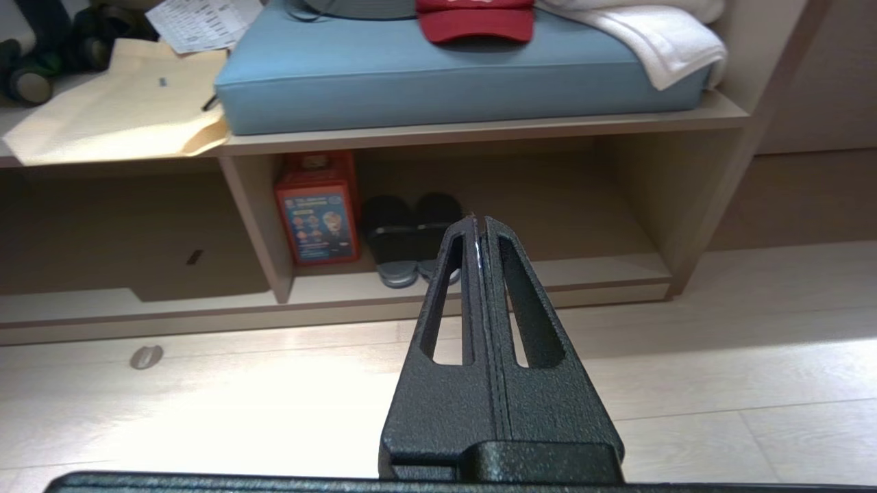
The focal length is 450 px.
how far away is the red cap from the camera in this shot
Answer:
0.633m
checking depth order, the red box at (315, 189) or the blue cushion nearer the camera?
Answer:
the blue cushion
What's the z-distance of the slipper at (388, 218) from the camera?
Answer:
0.997m
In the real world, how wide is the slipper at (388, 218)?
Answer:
0.097m
